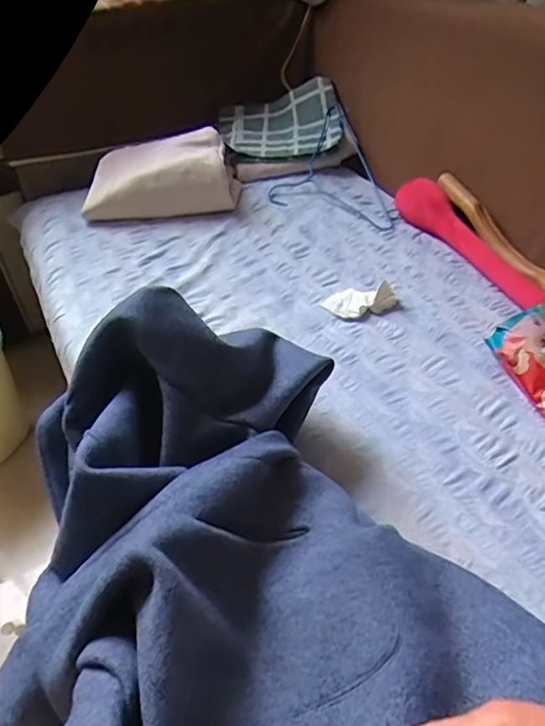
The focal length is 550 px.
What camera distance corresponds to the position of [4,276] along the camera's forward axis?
1.29 metres

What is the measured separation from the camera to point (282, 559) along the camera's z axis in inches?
17.89

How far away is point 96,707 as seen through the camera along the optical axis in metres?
0.33

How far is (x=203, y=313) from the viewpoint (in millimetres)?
860

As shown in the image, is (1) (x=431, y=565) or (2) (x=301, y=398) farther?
(2) (x=301, y=398)

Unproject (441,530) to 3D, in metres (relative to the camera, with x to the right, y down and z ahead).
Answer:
(0.169, 0.167, 0.548)

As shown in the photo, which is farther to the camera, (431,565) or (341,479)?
(341,479)

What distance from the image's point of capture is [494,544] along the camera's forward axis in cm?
52.9

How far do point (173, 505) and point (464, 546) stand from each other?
0.29 meters

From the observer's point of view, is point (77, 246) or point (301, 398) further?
point (77, 246)

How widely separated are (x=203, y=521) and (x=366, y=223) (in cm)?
74.8

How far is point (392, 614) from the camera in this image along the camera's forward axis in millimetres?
393

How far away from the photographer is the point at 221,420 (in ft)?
1.77

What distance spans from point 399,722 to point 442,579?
13.6cm

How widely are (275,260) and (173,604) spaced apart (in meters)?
0.70

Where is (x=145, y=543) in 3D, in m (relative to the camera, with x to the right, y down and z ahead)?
(-0.086, 0.123, 0.372)

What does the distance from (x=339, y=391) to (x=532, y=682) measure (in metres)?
0.40

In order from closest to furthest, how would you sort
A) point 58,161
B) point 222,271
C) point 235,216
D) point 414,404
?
point 414,404 < point 222,271 < point 235,216 < point 58,161

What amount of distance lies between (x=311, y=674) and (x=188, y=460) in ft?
0.70

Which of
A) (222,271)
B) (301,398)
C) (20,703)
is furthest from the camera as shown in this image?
(222,271)

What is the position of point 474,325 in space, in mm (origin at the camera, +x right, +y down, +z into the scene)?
(289, -53, 786)

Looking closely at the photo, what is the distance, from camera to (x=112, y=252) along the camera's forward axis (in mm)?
1007

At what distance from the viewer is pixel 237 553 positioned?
434 mm
